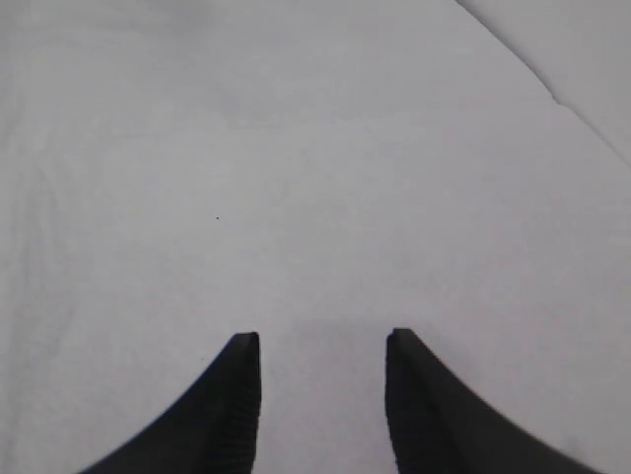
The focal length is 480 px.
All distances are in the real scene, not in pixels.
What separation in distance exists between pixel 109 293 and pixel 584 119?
36.7 centimetres

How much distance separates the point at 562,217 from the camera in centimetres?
31.1

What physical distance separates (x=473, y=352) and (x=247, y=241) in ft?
0.422

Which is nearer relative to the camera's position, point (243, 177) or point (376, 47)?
point (243, 177)

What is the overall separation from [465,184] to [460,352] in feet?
0.408

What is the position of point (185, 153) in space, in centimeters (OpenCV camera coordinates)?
(-8.4, -3.9, 30.5)

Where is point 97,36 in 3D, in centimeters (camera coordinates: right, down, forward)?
(-17.2, -14.0, 37.9)

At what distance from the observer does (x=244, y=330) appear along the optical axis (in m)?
0.229

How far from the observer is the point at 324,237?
0.900ft

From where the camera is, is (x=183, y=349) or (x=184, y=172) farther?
(x=184, y=172)

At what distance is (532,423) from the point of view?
21.8cm

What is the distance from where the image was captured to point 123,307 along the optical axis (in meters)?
0.229

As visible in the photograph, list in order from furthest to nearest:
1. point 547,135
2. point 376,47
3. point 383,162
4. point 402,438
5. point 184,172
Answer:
point 376,47 > point 547,135 > point 383,162 > point 184,172 > point 402,438

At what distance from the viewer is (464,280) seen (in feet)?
0.873

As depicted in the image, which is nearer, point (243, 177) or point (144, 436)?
point (144, 436)

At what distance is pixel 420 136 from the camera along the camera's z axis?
349 mm

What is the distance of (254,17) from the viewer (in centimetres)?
43.3

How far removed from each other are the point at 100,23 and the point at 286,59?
151 mm

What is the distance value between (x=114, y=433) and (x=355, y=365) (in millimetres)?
104

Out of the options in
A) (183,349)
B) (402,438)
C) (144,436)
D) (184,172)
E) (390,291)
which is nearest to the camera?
(144,436)

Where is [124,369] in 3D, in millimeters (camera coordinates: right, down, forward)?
(-84, 66, 210)

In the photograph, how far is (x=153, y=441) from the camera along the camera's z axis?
2.90 inches

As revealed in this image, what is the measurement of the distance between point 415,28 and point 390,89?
0.111 meters
